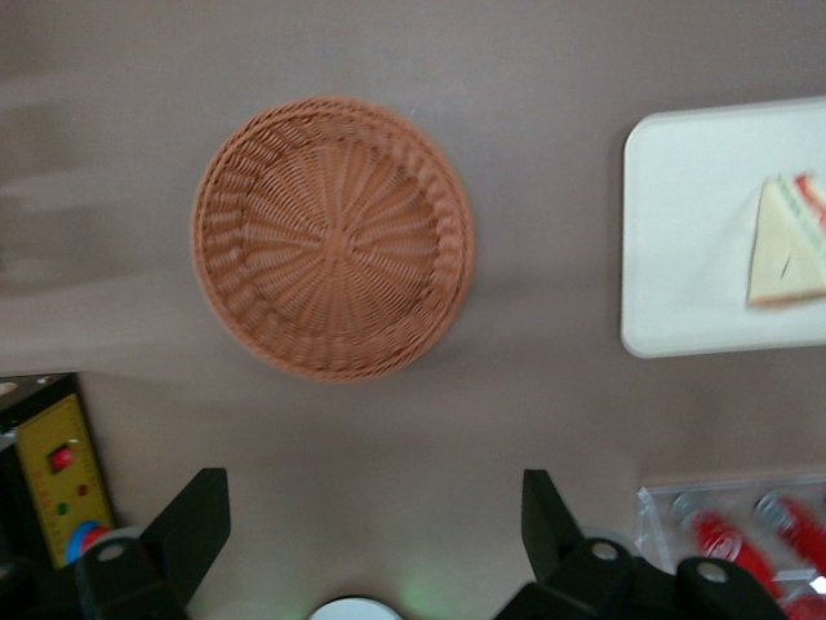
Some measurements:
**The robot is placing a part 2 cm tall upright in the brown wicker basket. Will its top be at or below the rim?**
Yes.

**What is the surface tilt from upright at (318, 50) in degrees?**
90

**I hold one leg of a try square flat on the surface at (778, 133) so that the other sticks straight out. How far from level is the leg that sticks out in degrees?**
90

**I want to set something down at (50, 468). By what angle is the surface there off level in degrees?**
90

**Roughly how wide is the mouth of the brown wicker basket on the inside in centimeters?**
28

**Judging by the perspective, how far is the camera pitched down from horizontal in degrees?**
76

